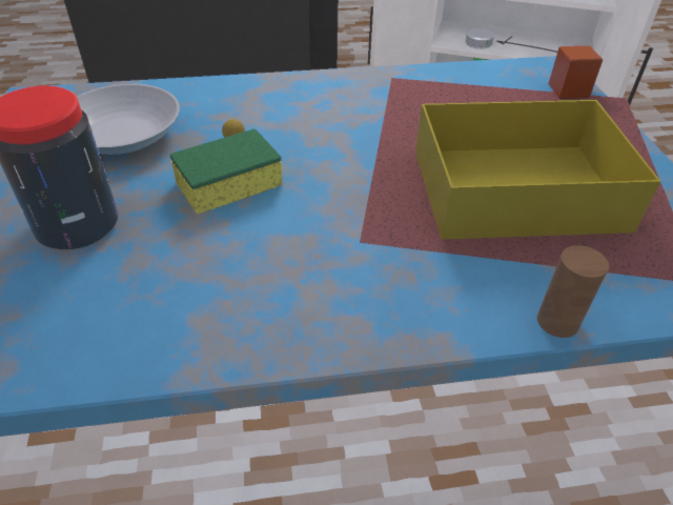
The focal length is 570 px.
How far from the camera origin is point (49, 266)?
0.521 m

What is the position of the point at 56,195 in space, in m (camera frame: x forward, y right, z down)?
(0.488, -0.240, -0.049)

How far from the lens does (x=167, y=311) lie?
19.08 inches

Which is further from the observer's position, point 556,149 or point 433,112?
point 556,149

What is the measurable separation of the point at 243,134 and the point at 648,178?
1.321 feet

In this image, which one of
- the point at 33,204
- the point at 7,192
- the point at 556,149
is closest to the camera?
the point at 33,204

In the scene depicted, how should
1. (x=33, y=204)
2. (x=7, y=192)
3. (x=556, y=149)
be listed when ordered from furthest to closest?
(x=556, y=149)
(x=7, y=192)
(x=33, y=204)

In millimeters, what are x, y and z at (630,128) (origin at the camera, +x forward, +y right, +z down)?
(706, 358, -151)

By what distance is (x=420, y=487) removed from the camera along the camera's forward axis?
1178mm

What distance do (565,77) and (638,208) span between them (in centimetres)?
26.3

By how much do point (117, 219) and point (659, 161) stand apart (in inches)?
23.38

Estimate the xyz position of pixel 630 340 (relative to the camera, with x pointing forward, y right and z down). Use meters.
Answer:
(0.472, 0.240, 0.072)

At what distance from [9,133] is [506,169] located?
0.481 m

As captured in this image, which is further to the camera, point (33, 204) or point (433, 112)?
point (433, 112)

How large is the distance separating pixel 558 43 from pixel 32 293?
5.923 feet

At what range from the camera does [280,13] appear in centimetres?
183.1

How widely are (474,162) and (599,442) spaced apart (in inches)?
35.58

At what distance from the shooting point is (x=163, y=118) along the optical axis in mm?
687

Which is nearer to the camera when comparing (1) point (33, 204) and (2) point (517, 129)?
(1) point (33, 204)

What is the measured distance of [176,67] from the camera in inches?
74.86

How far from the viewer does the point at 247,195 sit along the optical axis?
0.594 metres

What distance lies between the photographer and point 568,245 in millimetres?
553

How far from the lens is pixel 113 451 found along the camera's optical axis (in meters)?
1.220
